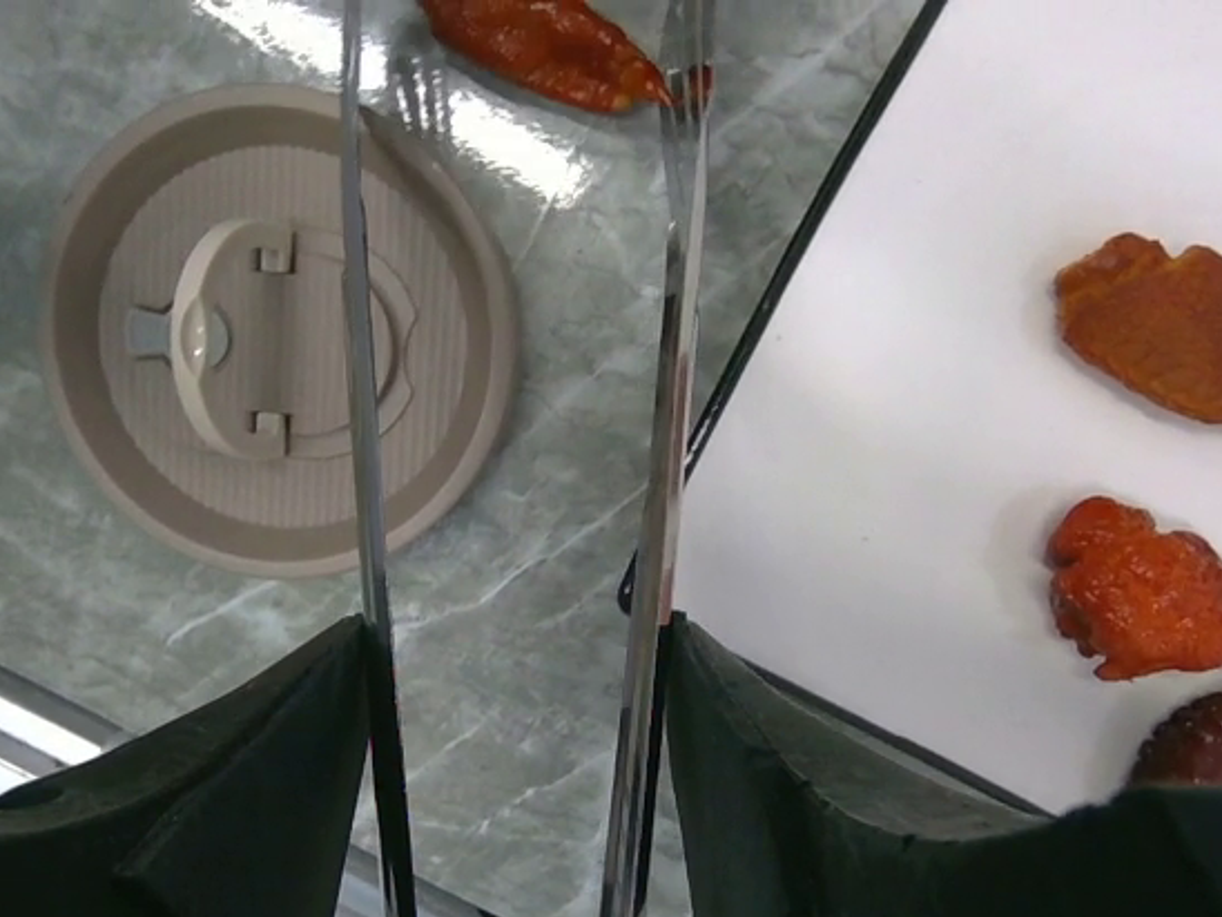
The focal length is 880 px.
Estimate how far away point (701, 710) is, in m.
0.108
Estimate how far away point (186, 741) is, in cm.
9.2
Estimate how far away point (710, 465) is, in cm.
20.5
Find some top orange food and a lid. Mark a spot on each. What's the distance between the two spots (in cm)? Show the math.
Top orange food: at (1151, 317), depth ≈ 19.2 cm
Lid: at (190, 340), depth ≈ 18.2 cm
Offset across the image ≈ 20.9 cm
Depth offset = 19.2 - 18.2 = 1.0 cm
Total distance = √(offset across the image² + depth offset²) = √(20.9² + 1.0²) = 20.9 cm
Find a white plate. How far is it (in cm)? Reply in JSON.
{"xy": [910, 433], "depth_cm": 20.7}
